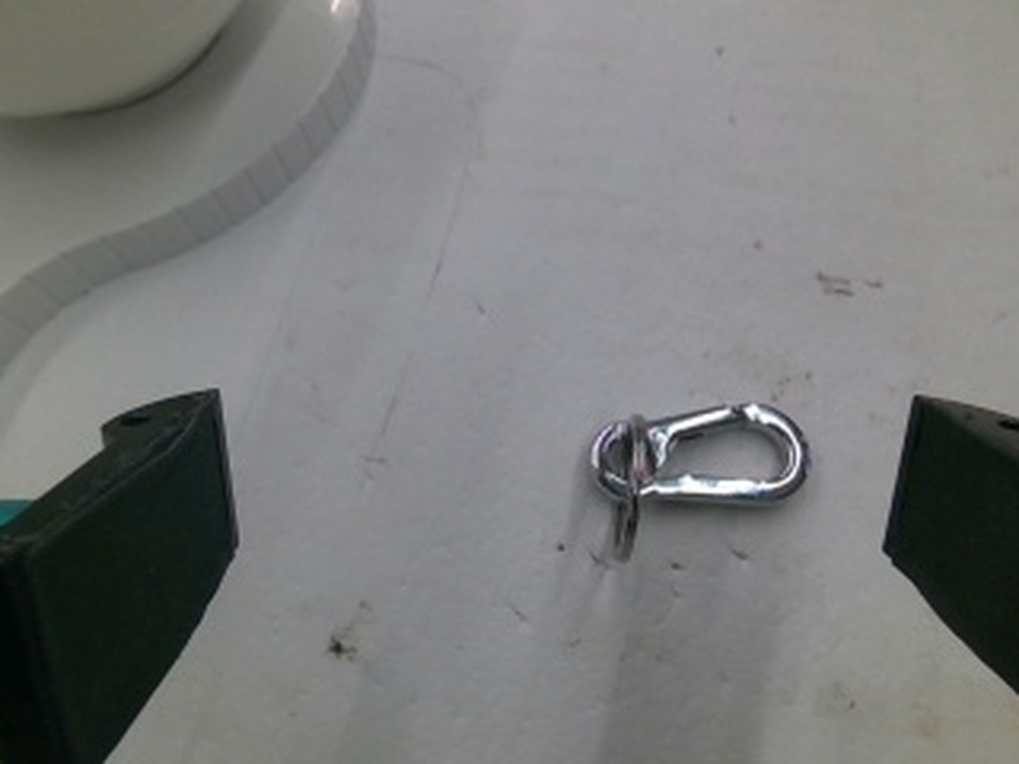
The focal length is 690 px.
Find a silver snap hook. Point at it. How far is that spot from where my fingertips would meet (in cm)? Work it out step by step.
Where the fingertips would meet: at (549, 427), depth ≈ 11.4 cm
Silver snap hook: at (632, 444), depth ≈ 15.8 cm
Ahead = object depth - fingertip depth = 15.8 - 11.4 = 4.4 cm
Right of the fingertips ≈ 2.3 cm
Down from the fingertips ≈ 0.7 cm
Straight-line distance = √(ahead² + right² + down²) = √(4.4² + 2.3² + 0.7²) = 5.0 cm
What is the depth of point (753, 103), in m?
0.198
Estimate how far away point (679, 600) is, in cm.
14.7
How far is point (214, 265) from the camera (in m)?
0.188
